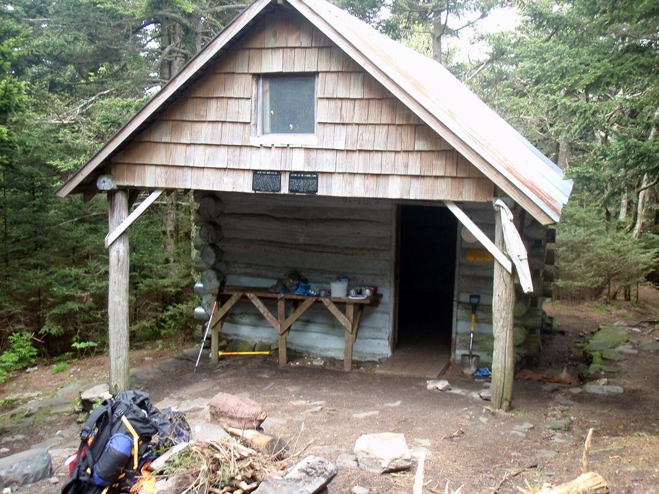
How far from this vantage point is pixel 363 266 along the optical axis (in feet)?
32.0

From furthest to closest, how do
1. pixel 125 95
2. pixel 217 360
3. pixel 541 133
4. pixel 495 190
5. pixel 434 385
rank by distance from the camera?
pixel 541 133 > pixel 125 95 > pixel 217 360 > pixel 434 385 > pixel 495 190

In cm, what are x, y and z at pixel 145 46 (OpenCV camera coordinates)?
(-500, -547, 1545)

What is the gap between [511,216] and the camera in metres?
6.55

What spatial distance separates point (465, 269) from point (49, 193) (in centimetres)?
845

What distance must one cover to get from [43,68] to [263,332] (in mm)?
10382

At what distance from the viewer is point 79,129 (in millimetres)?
12984

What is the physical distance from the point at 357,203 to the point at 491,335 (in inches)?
121

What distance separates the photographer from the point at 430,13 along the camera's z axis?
795 inches

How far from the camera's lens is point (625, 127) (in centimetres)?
1142

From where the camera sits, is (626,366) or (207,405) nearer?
(207,405)

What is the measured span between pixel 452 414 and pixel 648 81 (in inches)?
215

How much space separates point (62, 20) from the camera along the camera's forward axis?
1414 cm

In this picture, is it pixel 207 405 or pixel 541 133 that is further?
pixel 541 133

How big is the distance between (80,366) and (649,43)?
36.5ft

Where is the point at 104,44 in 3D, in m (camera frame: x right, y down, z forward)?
(-5.82, -5.24, 14.66)

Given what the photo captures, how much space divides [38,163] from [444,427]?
9.34 m

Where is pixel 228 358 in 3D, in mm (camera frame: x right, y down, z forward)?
(-1804, 2000, 10141)

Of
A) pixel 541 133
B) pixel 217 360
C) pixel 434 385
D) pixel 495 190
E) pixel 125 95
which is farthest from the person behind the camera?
pixel 541 133

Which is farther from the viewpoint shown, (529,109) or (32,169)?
(529,109)

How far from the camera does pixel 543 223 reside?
244 inches

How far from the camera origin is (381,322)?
9695 millimetres

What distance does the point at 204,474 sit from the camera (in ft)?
14.8
